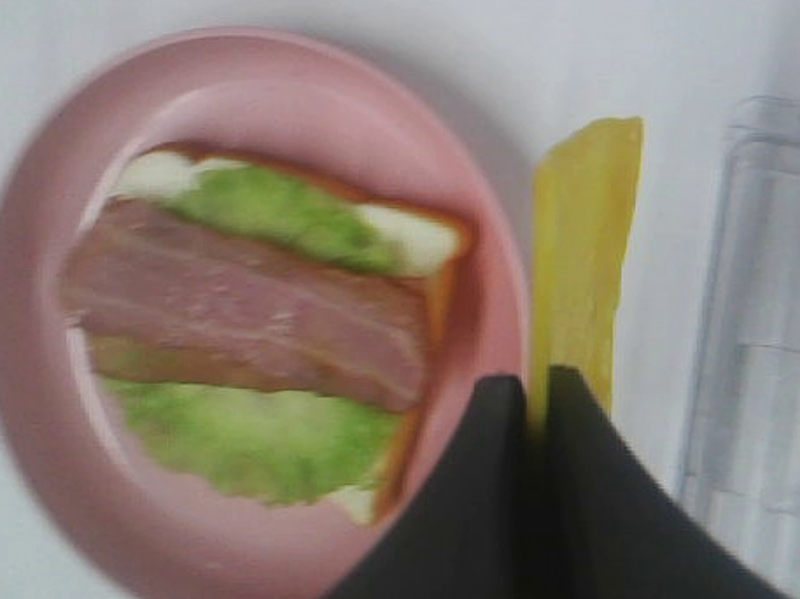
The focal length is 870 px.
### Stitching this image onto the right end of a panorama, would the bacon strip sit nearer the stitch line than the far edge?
yes

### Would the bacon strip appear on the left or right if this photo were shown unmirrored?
left

